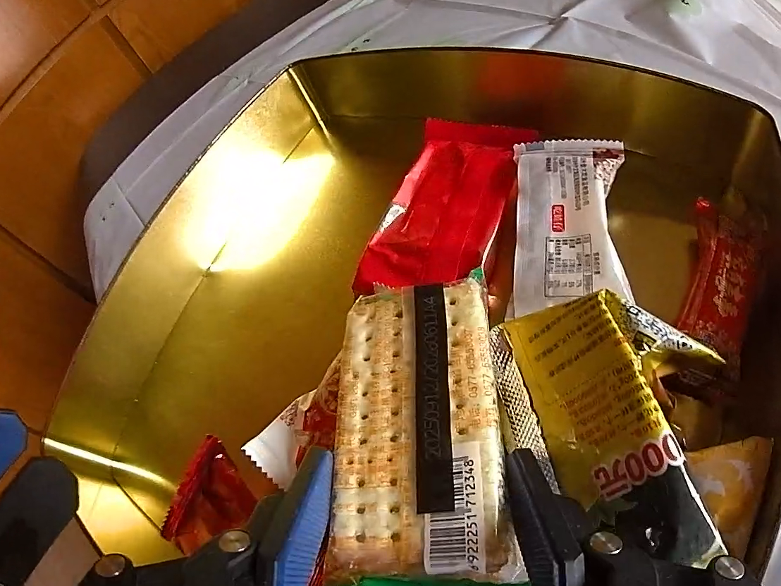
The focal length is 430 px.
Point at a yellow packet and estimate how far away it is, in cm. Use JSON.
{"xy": [598, 388], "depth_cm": 10.8}
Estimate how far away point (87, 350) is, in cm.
17.1
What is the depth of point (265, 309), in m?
0.206
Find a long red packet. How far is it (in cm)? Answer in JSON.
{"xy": [443, 212], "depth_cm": 18.1}
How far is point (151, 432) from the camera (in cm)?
19.6
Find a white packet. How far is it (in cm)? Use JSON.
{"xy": [566, 233], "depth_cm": 15.3}
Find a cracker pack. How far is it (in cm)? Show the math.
Pixel: (414, 417)
Opposite edges: (336, 433), (498, 429)
Size in the image = √((498 − 336)² + (433 − 429)²) = 162 px
Actual size ≈ 4.4 cm
Depth = focal length × actual size / size in the image = 430 × 4.4 / 162 = 11.7 cm
